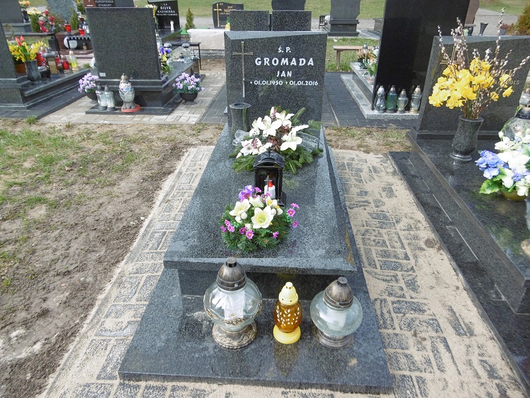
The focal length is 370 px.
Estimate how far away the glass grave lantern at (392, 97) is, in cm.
425.2
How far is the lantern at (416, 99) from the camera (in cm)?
423.7
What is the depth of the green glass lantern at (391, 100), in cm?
425.2
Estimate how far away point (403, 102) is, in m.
4.202
